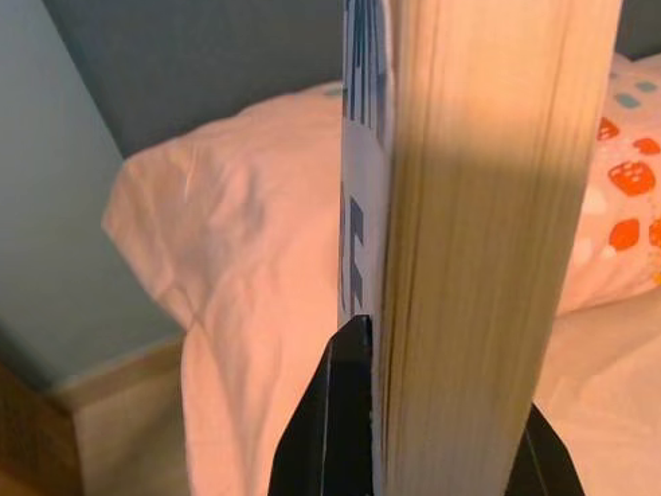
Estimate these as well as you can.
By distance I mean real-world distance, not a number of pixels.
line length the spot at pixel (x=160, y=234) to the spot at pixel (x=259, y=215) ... 0.153 meters
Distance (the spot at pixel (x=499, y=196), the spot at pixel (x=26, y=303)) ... 0.900 meters
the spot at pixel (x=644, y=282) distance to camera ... 0.475 meters
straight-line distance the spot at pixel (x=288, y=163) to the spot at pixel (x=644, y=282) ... 0.334 meters
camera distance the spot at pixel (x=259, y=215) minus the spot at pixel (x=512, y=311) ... 0.403 meters
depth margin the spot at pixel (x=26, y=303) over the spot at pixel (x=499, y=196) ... 0.769 meters
